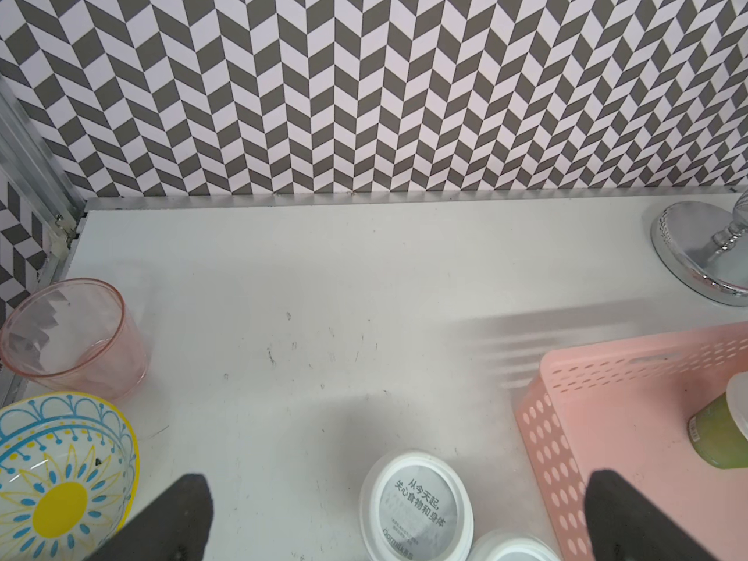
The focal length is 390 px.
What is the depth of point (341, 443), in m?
0.328
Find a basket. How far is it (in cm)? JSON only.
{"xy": [610, 403], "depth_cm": 37.2}
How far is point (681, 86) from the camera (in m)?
0.467
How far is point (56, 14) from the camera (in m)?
0.326
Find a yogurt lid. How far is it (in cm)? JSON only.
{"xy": [509, 558], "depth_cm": 23.4}
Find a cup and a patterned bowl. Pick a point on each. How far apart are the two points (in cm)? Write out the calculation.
Cup: at (60, 316), depth ≈ 31.6 cm
Patterned bowl: at (25, 493), depth ≈ 26.8 cm
Offset in the image plane ≈ 10.7 cm
Depth offset = 31.6 − 26.8 = 4.8 cm
Total distance = √(offset in the image plane² + depth offset²) = √(10.7² + 4.8²) = 11.7 cm
